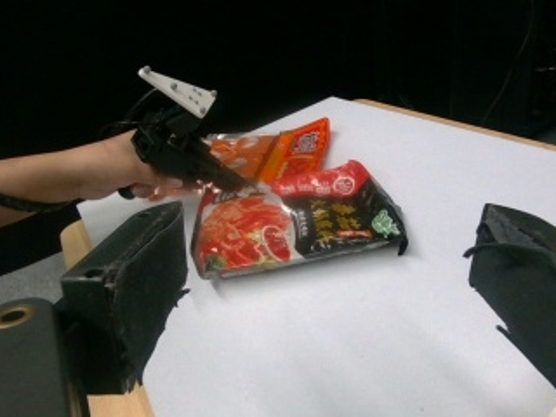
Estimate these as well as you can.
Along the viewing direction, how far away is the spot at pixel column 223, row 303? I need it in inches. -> That's 13.7 inches.
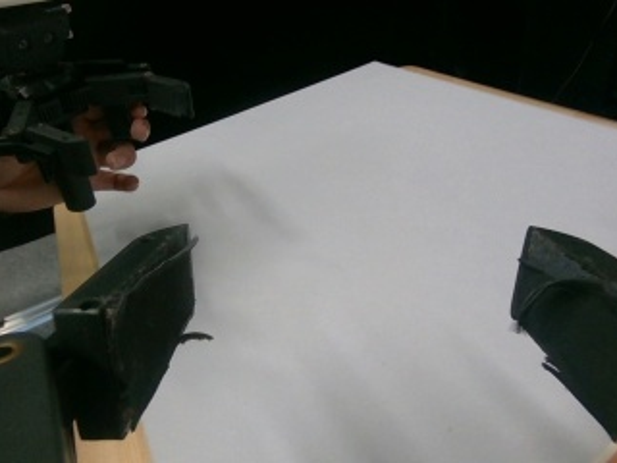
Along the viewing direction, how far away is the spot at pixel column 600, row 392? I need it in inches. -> That's 2.8 inches.
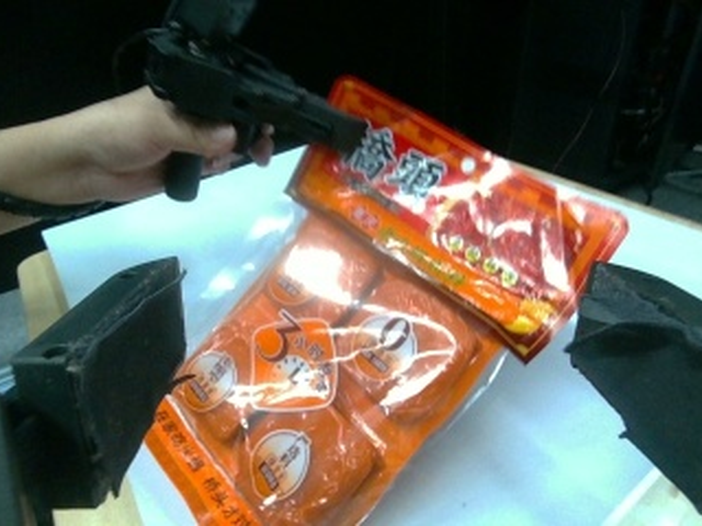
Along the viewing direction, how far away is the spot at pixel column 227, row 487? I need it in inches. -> That's 9.3 inches.
